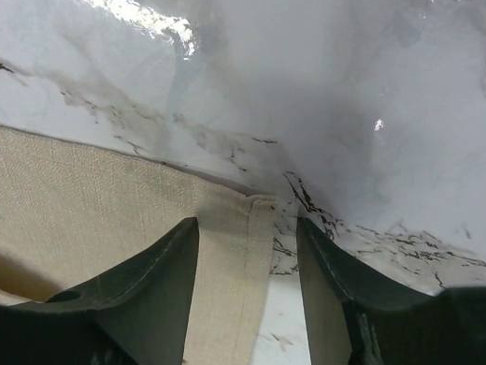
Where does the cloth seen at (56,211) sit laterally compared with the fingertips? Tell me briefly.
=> For the cloth: 3.5 in to the left.
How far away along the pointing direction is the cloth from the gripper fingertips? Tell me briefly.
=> Roughly 0.7 in.
